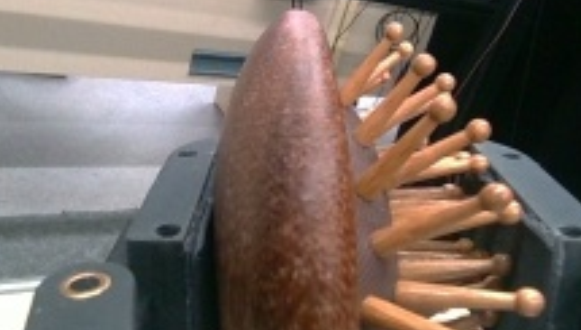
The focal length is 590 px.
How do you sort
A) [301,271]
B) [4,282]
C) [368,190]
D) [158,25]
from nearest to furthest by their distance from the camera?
1. [301,271]
2. [368,190]
3. [4,282]
4. [158,25]

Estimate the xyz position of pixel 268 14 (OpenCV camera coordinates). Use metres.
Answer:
(-0.052, -0.363, 1.410)

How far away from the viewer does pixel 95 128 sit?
5.703ft

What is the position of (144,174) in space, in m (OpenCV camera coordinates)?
(-0.399, 0.025, 1.601)

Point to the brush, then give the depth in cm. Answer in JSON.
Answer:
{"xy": [293, 261], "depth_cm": 7.1}

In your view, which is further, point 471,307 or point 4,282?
point 4,282

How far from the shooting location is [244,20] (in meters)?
1.395

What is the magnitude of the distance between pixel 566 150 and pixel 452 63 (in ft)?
1.178

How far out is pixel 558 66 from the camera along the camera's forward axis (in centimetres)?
135.4

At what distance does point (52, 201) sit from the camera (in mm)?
1394

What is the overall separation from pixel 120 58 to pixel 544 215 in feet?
4.366

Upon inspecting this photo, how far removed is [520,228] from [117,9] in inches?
50.47

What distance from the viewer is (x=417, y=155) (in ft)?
0.360

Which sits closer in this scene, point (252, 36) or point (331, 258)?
point (331, 258)

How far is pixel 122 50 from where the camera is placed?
1313mm

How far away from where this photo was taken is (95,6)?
123.2cm

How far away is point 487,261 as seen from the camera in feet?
0.305

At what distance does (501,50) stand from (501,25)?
0.056 meters
